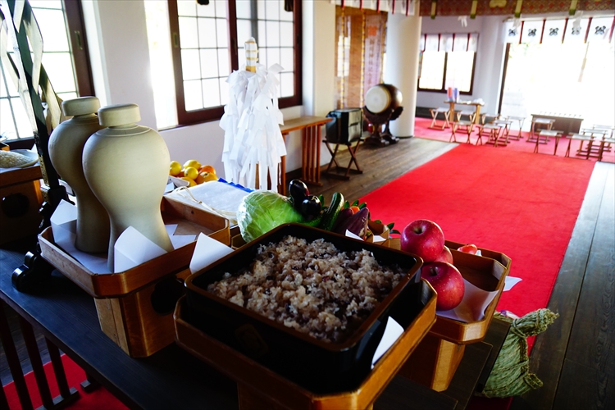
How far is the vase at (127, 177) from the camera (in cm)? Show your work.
Edge pixels: (127, 104), (167, 252)
Real span ≈ 29.0 cm
Span in the image = sqrt((167 - 127)^2 + (252 - 104)^2) = 153 px
Focal length ≈ 410 px
Depth = focal length * real span / span in the image = 410 * 29.0 / 153 = 77.7 cm
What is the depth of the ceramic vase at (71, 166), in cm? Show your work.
Edge pixels: (72, 98), (84, 252)
Real span ≈ 31.8 cm
Span in the image = sqrt((84 - 72)^2 + (252 - 98)^2) = 154 px
Depth = focal length * real span / span in the image = 410 * 31.8 / 154 = 84.7 cm
